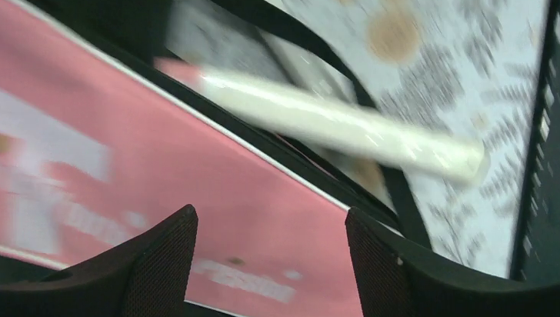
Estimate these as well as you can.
<question>From this vantage point, how far off is the spot at (x=503, y=161)? Tell me briefly.</question>
<answer>Approximately 0.253 m.</answer>
<question>From this vantage point, how far off is the spot at (x=316, y=100)? Tell me briefly.</question>
<answer>Approximately 0.178 m.</answer>
<question>From this vantage point, how far off is the spot at (x=478, y=139)? Tell me briefly.</question>
<answer>Approximately 0.254 m.</answer>
